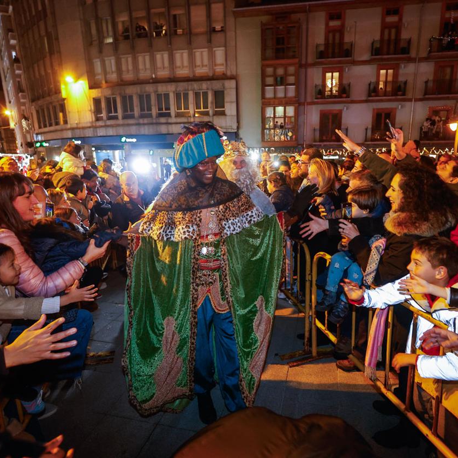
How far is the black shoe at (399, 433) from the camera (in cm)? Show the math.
Opposite edges: (372, 437), (420, 436)
Physical span across the line of sight ~ 38.8 cm
Span in pixels = sqrt((420 - 372)**2 + (437 - 436)**2) = 48 px
Focal length ~ 320 px
Distance from the camera = focal length * physical span / span in pixels = 320 * 38.8 / 48 = 258.7 cm
